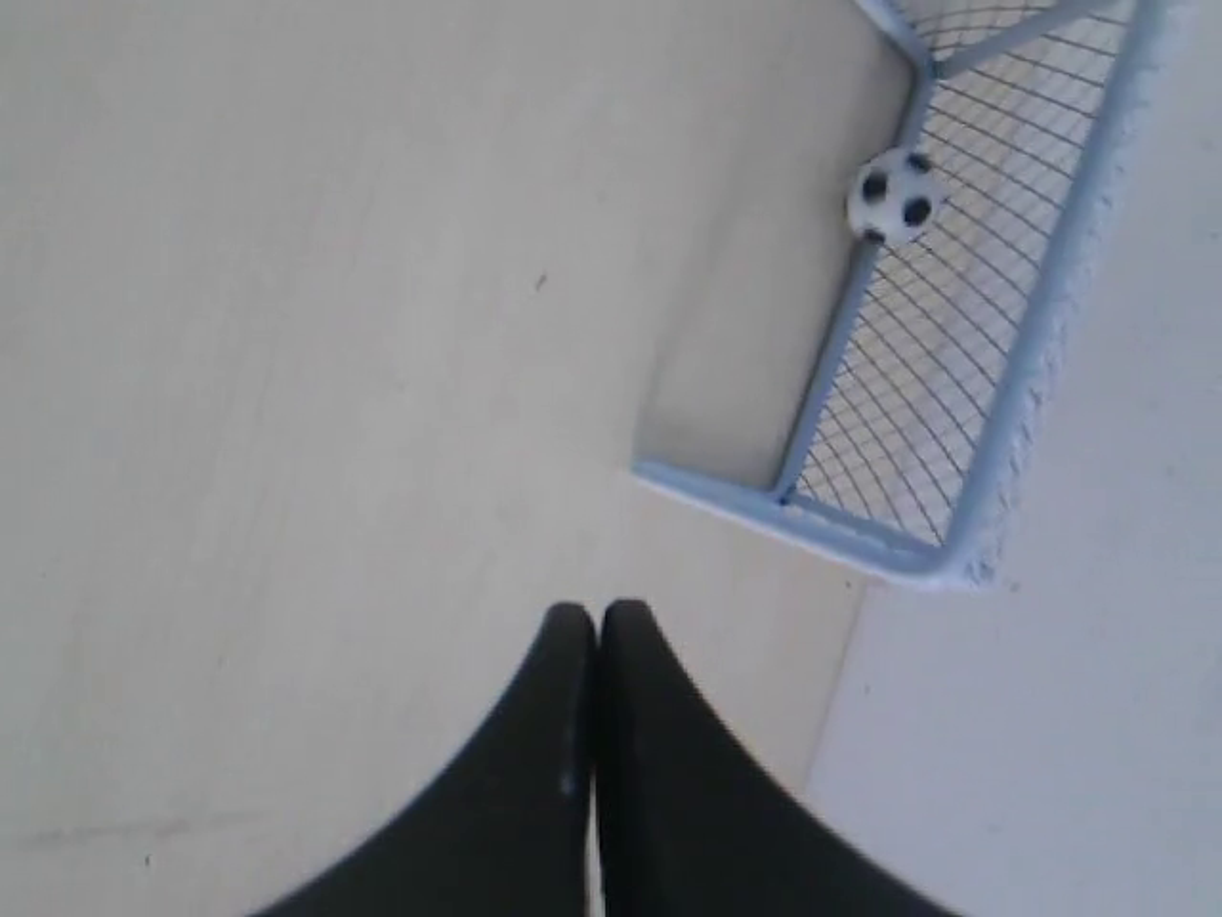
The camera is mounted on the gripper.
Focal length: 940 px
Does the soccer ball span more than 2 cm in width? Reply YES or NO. YES
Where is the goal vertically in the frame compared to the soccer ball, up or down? Down
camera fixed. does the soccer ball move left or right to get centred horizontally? Left
